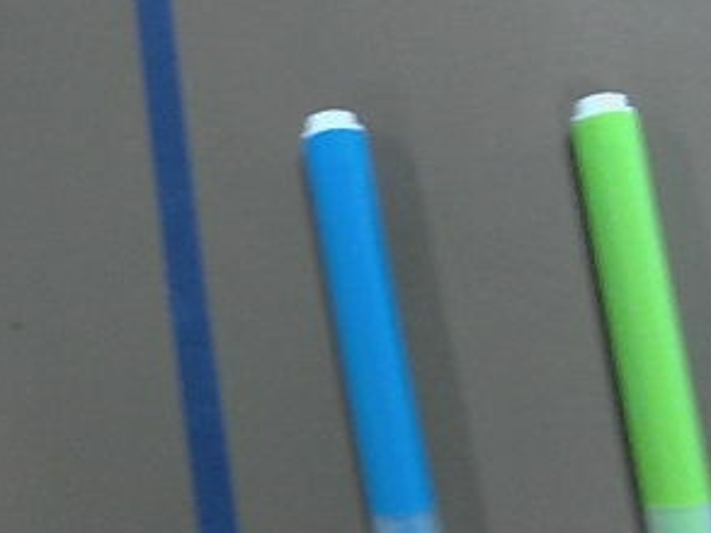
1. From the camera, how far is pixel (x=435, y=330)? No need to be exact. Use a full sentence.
Pixel (x=435, y=330) lies at roughly 28cm from the camera.
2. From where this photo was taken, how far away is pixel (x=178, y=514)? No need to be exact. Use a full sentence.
The depth of pixel (x=178, y=514) is 28cm.
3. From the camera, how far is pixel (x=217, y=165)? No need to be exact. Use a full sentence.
Seen from the camera, pixel (x=217, y=165) lies at a depth of 29cm.
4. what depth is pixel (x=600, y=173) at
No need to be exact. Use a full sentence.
The picture puts pixel (x=600, y=173) at a depth of 27cm.
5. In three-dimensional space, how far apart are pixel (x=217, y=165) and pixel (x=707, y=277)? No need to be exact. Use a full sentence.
As the crow flies, pixel (x=217, y=165) to pixel (x=707, y=277) is 13cm.
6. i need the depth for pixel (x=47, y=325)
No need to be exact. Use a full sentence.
Looking through the camera, pixel (x=47, y=325) is about 29cm away.
